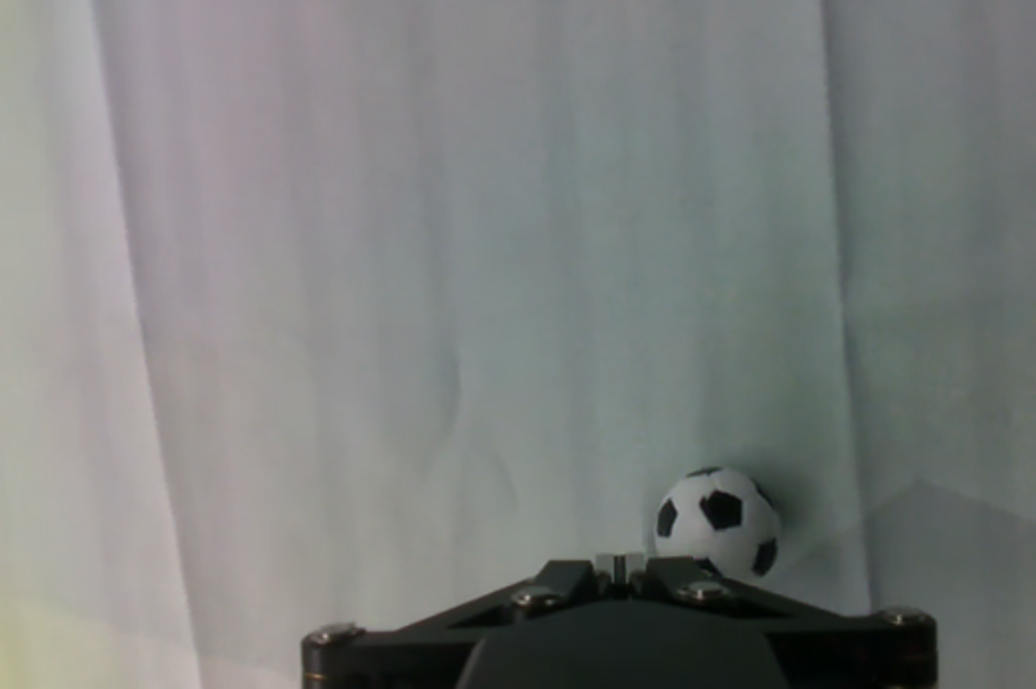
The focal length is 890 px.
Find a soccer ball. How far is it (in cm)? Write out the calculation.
Position in the image: (716, 517)
Endpoints: (664, 500), (777, 541)
Size in the image = √((777 - 664)² + (541 - 500)²) = 120 px
Physical size ≈ 3.3 cm
Depth = focal length × physical size / size in the image = 890 × 3.3 / 120 = 24.5 cm
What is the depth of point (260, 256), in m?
0.274
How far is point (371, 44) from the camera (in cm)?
26.4
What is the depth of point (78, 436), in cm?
28.7
